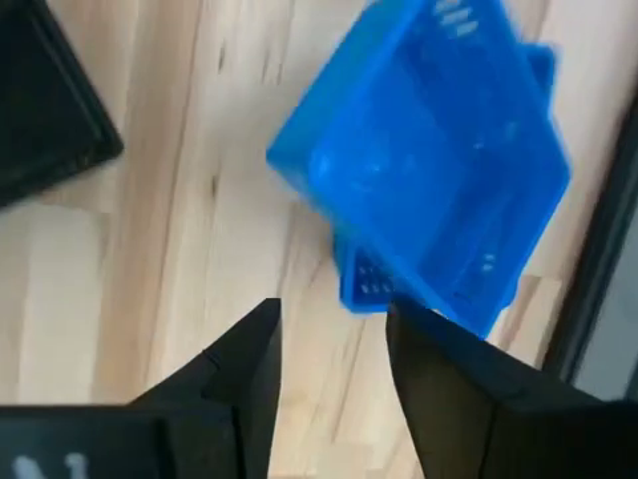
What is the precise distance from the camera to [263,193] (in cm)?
28.1

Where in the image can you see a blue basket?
(435,148)

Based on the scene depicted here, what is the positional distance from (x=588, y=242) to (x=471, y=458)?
0.361 m

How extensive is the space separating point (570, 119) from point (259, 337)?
347 mm

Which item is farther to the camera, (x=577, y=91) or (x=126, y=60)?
(x=577, y=91)

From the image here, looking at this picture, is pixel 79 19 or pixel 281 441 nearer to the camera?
pixel 79 19

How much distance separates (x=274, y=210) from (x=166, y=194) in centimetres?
7.0

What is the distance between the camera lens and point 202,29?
248mm

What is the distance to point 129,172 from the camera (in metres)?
0.253

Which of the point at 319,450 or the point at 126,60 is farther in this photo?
the point at 319,450

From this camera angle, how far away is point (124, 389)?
28.1 centimetres

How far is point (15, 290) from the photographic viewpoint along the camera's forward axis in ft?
0.812

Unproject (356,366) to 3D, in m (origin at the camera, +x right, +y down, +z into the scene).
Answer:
(0.028, 0.098, 0.332)

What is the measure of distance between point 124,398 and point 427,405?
0.867 feet

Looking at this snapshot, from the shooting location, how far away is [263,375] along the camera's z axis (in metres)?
0.076

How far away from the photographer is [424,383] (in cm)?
8.2

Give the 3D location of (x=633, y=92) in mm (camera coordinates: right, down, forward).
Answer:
(243, -114, 349)

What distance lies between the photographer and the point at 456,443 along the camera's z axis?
0.232 ft
